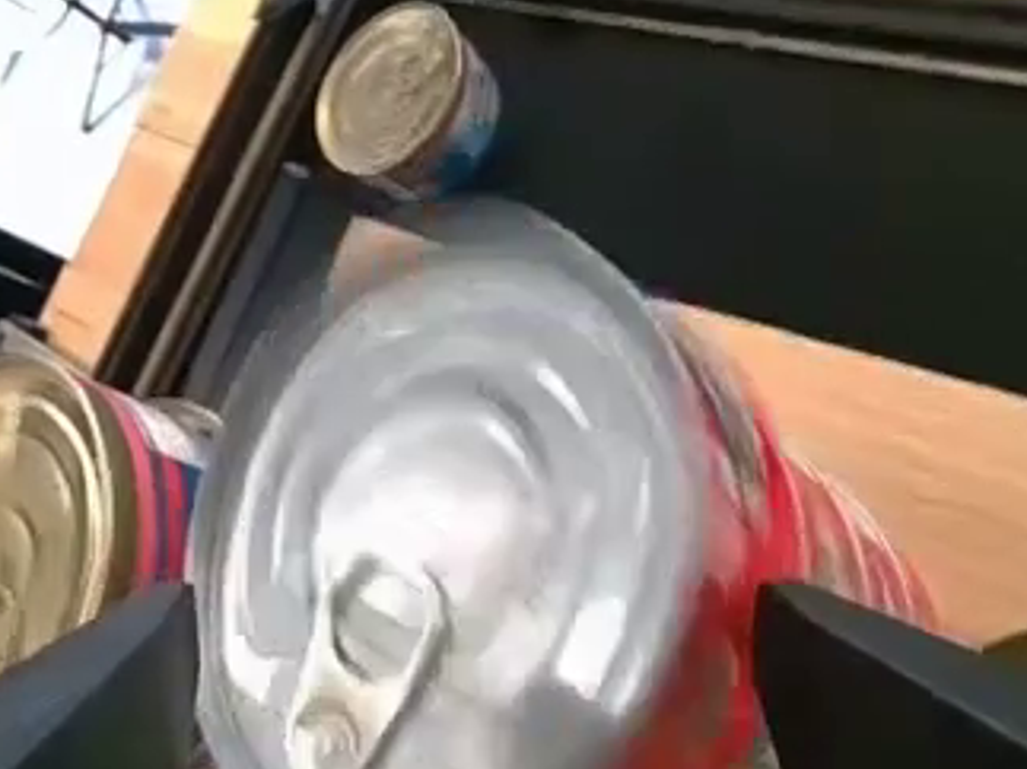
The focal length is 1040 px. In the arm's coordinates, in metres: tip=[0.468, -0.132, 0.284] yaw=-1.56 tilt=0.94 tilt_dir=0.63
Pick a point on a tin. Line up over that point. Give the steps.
Tin: pixel (510, 494)
Spot straight below the gripper: (566, 642)
Error right in the picture ≈ -0.006 m
Error up in the picture ≈ 0.019 m
Picture right, in the arm's axes = (cos(yaw), sin(yaw)) = (cos(-1.56), sin(-1.56)) = (0.011, -1.000)
Picture up, in the arm's axes = (-sin(yaw), cos(yaw)) = (1.000, 0.011)
Move = error right × picture right + error up × picture up = -0.006 × (0.011, -1.000) + 0.019 × (1.000, 0.011) = (0.019, 0.006) m
New position = tip + move = (0.468, -0.132) + (0.019, 0.006) = (0.487, -0.126) m
Distance to move = √(0.019² + 0.006²) = 0.01992 m
Lined up to begin with (within 0.02 m)? 0.01992 < 0.02, so yes
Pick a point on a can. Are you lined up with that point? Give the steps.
Can: pixel (411, 90)
Spot straight below the gripper: (566, 642)
Error right in the picture ≈ -0.184 m
Error up in the picture ≈ 0.309 m
Picture right, in the arm's axes = (cos(yaw), sin(yaw)) = (cos(-1.56), sin(-1.56)) = (0.011, -1.000)
Picture up, in the arm's axes = (-sin(yaw), cos(yaw)) = (1.000, 0.011)
Move = error right × picture right + error up × picture up = -0.184 × (0.011, -1.000) + 0.309 × (1.000, 0.011) = (0.307, 0.187) m
New position = tip + move = (0.468, -0.132) + (0.307, 0.187) = (0.775, 0.055) m
Distance to move = √(0.307² + 0.187²) = 0.359 m
Lined up (within 0.02 m)? 0.359 ≥ 0.02, so no
